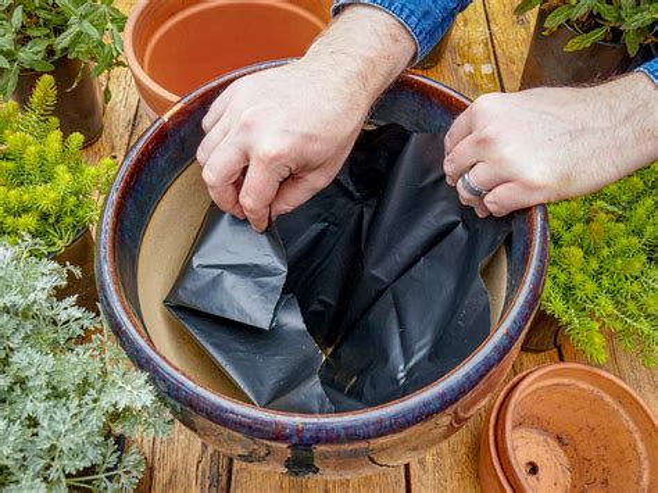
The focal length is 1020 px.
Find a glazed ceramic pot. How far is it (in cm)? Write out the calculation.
Position in the image: (204, 392)
Endpoints: (100, 238), (500, 379)
Apparent span = sqrt((500 - 100)**2 + (379 - 238)**2) = 424 px
Real span ~ 33.1 cm
Depth = focal length * real span / apparent span = 1020 * 33.1 / 424 = 79.6 cm
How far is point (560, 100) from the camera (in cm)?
89.4
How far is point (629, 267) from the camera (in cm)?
104.7
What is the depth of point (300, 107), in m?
0.838
